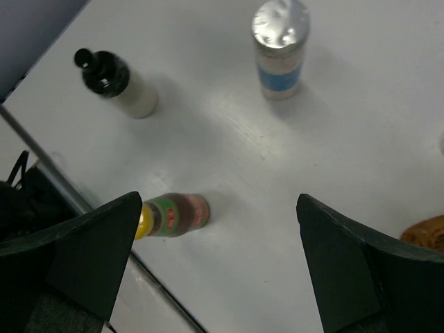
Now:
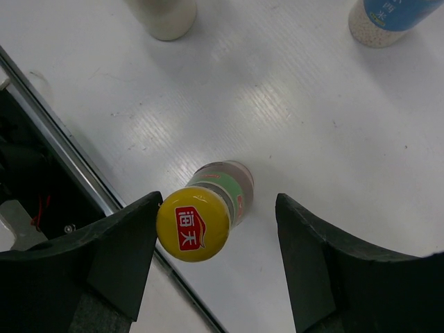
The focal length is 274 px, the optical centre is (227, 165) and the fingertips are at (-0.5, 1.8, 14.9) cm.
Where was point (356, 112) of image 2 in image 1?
[274, 145]
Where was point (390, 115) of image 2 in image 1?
[298, 143]
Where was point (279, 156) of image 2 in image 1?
[226, 185]
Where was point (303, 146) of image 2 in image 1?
[241, 175]
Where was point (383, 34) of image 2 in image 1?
[278, 93]
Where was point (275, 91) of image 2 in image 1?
[216, 141]
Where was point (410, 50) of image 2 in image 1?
[303, 97]
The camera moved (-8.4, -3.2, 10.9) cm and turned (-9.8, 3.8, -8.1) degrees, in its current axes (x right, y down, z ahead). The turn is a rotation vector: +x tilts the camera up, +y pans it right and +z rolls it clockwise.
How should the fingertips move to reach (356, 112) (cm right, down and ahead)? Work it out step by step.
Match in image 1: (274, 145)
Lens distortion: small
Corrected for the turn = (274, 145) rotated by (9.8, -3.8, 8.1) degrees = (262, 103)
Disparity in x = 262 - 356 = -94 px
Pixels from centre = 262 - 227 = 35 px
Depth = (focal length * move right - pixels from centre * move ahead) / disparity = (274 * (-8.4) - 35 * 10.9) / (-94) = (-2301.6 - 381.5) / (-94) = -2683.1 / (-94) = 28.5 cm
Right of the camera ≈ 13.6 cm
Down from the camera ≈ -5.5 cm
From the fingertips = (right, down, depth) - fingertips = (13.6, -5.5, 28.5) - (-0.5, 1.8, 14.9) = (14.1, -7.3, 13.6) cm
Between the fingers? no
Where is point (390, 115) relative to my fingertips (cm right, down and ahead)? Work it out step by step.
Match in image 1: (298, 143)
Lens distortion: small
Corrected for the turn = (298, 143) rotated by (9.8, -3.8, 8.1) degrees = (286, 105)
Disparity in x = 286 - 390 = -104 px
Pixels from centre = 286 - 227 = 59 px
Depth = (focal length * move right - pixels from centre * move ahead) / disparity = (274 * (-8.4) - 59 * 10.9) / (-104) = (-2301.6 - 643.1) / (-104) = -2944.7 / (-104) = 28.3 cm
Right of the camera ≈ 17.1 cm
Down from the camera ≈ -5.2 cm
From the fingertips = (right, down, depth) - fingertips = (17.1, -5.2, 28.3) - (-0.5, 1.8, 14.9) = (17.6, -7.0, 13.4) cm
Between the fingers? no
